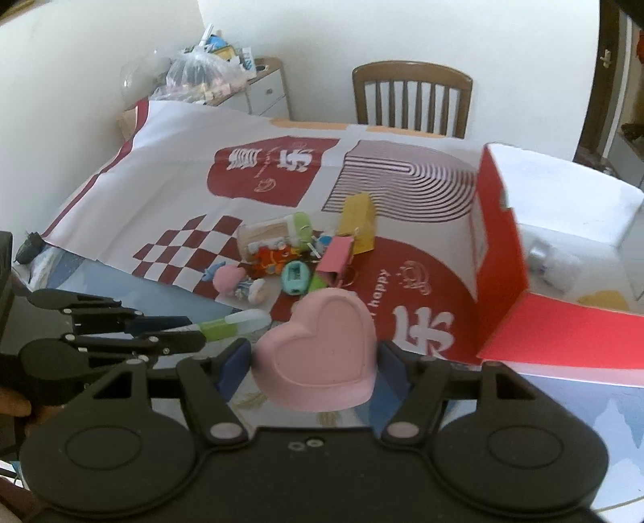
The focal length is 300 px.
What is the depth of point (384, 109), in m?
1.046
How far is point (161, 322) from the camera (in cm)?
21.9
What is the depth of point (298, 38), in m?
0.930
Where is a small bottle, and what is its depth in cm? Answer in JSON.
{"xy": [558, 267], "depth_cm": 24.6}
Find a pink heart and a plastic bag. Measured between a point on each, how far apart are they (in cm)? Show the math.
Pink heart: at (316, 362), depth ≈ 12.8 cm
Plastic bag: at (197, 77), depth ≈ 74.1 cm
Difference across the image ≈ 75.8 cm
Depth difference = 74.1 - 12.8 = 61.3 cm
Total distance = √(difference across the image² + depth difference²) = √(75.8² + 61.3²) = 97.5 cm
